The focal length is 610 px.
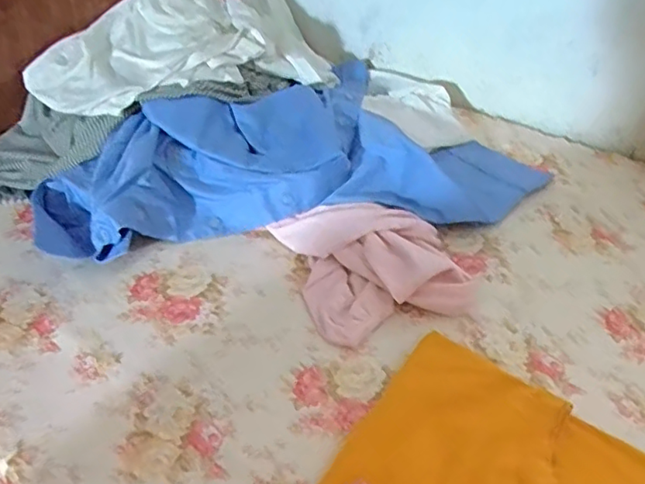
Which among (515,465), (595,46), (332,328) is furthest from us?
(595,46)

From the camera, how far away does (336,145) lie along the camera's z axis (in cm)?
63.8

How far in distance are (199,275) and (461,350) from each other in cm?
24.7

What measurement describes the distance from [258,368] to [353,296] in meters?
0.112

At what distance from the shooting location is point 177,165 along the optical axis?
634mm

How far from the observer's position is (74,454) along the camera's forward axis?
0.423 meters

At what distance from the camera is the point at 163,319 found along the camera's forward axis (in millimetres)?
525

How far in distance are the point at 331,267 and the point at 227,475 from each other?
0.215m

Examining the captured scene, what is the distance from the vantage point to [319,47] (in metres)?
0.964

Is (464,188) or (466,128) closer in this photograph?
(464,188)

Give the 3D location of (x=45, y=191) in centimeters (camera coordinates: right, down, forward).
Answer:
(-28.2, -5.2, 61.6)

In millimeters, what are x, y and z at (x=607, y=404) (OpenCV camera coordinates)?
(215, 122, 458)

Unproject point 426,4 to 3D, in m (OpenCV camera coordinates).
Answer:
(0.146, -0.331, 0.848)

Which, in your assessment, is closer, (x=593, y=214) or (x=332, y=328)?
(x=332, y=328)

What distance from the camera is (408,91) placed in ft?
2.657

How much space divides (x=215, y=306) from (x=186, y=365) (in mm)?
67

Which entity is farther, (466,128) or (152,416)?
(466,128)

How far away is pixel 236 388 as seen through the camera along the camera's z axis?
0.461 metres

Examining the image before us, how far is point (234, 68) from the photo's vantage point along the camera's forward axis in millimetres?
723

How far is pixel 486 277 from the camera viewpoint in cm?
57.2

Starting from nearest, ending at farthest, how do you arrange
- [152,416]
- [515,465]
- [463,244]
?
[515,465], [152,416], [463,244]

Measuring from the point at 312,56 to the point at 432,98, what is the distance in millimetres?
176

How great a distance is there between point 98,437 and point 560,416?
1.086 ft
